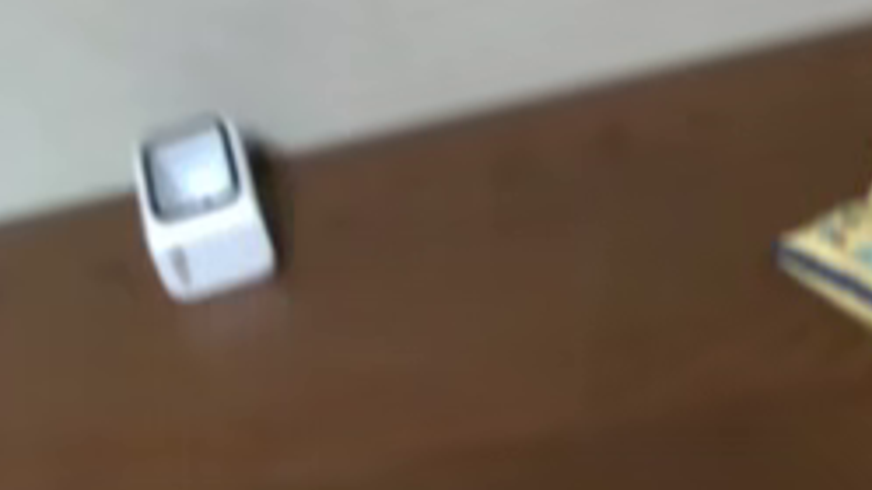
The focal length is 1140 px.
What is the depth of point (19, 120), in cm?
98.7
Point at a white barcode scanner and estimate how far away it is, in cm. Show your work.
Position in the image: (204, 232)
Edges: (177, 128), (223, 293)
Apparent size = √((223 − 177)² + (293 − 128)²) = 171 px
Physical size ≈ 13.9 cm
Distance = focal length × physical size / apparent size = 1140 × 13.9 / 171 = 92.7 cm
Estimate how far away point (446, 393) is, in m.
0.754
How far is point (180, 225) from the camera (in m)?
0.867
